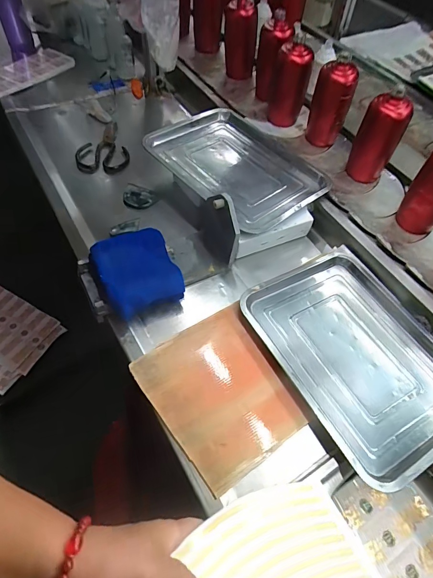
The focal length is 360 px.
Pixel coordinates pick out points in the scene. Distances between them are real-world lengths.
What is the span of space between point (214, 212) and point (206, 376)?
0.306m

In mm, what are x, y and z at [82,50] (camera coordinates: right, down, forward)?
(-415, -739, 1115)

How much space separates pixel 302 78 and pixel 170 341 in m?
0.660

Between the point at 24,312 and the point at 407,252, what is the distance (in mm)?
1148

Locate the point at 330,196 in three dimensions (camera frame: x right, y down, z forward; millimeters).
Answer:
(241, -195, 763)

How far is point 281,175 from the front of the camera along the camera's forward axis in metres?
0.764

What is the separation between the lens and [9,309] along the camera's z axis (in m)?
1.216

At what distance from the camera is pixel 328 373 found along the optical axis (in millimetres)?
561

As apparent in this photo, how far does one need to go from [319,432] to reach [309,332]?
161 mm

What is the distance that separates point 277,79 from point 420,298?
59.2cm

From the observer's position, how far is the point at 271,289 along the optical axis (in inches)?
25.15

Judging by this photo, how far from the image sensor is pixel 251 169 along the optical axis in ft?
2.515

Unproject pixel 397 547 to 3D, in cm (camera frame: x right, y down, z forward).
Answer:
(27.4, 38.9, 54.3)

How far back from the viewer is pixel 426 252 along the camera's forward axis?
702 mm

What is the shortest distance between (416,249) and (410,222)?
54 millimetres

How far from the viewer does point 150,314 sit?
583 millimetres

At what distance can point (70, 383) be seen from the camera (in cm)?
110.9

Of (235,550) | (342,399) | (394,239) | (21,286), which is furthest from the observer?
(21,286)

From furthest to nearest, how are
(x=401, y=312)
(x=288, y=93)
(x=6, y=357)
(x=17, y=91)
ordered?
(x=6, y=357)
(x=17, y=91)
(x=288, y=93)
(x=401, y=312)

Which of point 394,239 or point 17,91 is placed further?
point 17,91

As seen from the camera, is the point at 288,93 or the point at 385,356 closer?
the point at 385,356

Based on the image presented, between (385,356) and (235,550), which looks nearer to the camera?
(235,550)

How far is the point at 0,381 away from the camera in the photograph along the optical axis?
110.5 cm
